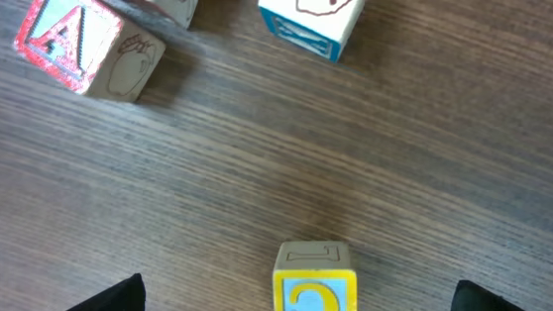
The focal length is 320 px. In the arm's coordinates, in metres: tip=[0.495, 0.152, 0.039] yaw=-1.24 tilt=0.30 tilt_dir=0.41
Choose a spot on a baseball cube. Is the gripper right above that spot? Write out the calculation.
Baseball cube: at (313, 273)
Spot straight below the gripper: (299, 270)
Offset right in the image ~ 0.005 m
Offset up in the image ~ -0.001 m
Image right, in the arm's axes = (cos(yaw), sin(yaw)) = (cos(-1.24), sin(-1.24)) = (0.325, -0.946)
Image up, in the arm's axes = (-sin(yaw), cos(yaw)) = (0.946, 0.325)
Move = offset right * image right + offset up * image up = 0.005 * (0.325, -0.946) + (-0.001) * (0.946, 0.325) = (0.001, -0.005) m
New position = tip + move = (0.495, 0.152) + (0.001, -0.005) = (0.496, 0.147) m
Distance to move = sqrt(0.001**2 + (-0.005)**2) = 0.005 m
Lined up (within 0.02 m)? 0.005 < 0.02, so yes
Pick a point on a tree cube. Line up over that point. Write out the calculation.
Tree cube: at (313, 23)
Spot straight below the gripper: (299, 270)
Offset right in the image ~ 0.004 m
Offset up in the image ~ 0.081 m
Image right, in the arm's axes = (cos(yaw), sin(yaw)) = (cos(-1.24), sin(-1.24)) = (0.325, -0.946)
Image up, in the arm's axes = (-sin(yaw), cos(yaw)) = (0.946, 0.325)
Move = offset right * image right + offset up * image up = 0.004 * (0.325, -0.946) + 0.081 * (0.946, 0.325) = (0.078, 0.023) m
New position = tip + move = (0.495, 0.152) + (0.078, 0.023) = (0.573, 0.175) m
Distance to move = sqrt(0.078**2 + 0.023**2) = 0.081 m
Lined up to begin with (within 0.02 m)? 0.081 >= 0.02, so no
